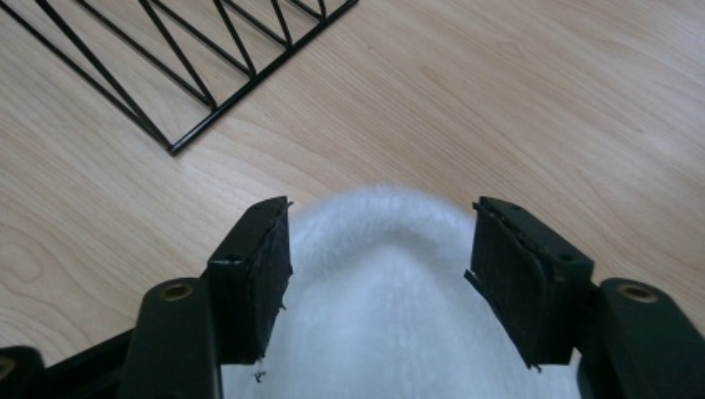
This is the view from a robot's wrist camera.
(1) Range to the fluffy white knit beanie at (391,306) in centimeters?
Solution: about 16.4 cm
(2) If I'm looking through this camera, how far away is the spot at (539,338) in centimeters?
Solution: about 7.1 cm
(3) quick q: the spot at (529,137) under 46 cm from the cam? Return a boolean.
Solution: true
